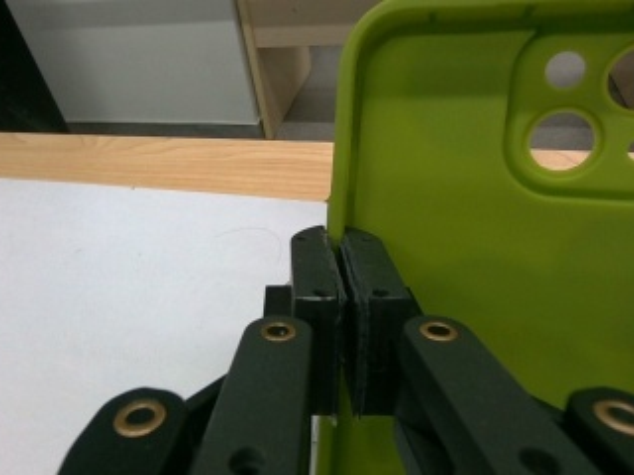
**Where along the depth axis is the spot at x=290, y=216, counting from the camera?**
The depth is 24.8 cm.

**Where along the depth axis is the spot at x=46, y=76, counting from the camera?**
The depth is 145.5 cm.

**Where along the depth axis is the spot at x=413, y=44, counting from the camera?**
The depth is 9.9 cm.

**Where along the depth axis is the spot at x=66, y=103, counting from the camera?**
The depth is 152.7 cm.

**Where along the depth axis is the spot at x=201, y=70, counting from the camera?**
The depth is 133.2 cm.

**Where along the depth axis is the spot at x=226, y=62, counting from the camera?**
The depth is 130.2 cm.

